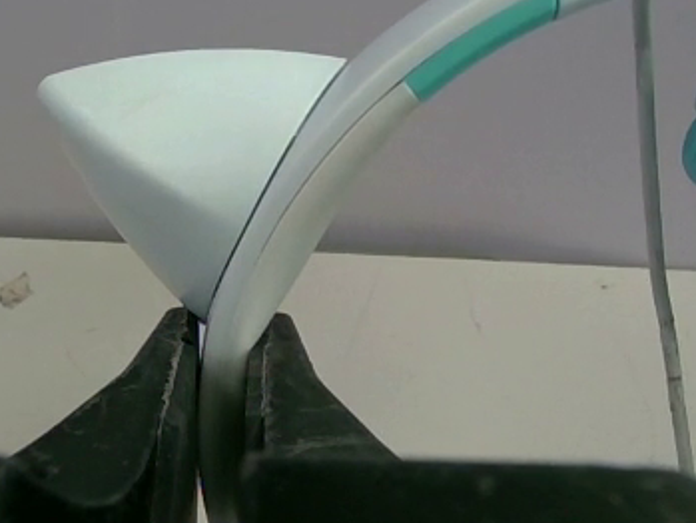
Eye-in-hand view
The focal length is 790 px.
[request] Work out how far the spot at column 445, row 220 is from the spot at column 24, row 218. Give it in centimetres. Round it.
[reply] About 35 centimetres apart.
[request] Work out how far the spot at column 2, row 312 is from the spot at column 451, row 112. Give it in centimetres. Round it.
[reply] About 37 centimetres apart.
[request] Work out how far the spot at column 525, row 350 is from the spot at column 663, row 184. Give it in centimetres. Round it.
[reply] About 17 centimetres apart.
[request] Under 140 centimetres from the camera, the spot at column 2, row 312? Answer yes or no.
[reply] yes
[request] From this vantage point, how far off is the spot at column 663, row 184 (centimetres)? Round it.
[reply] Maybe 66 centimetres.
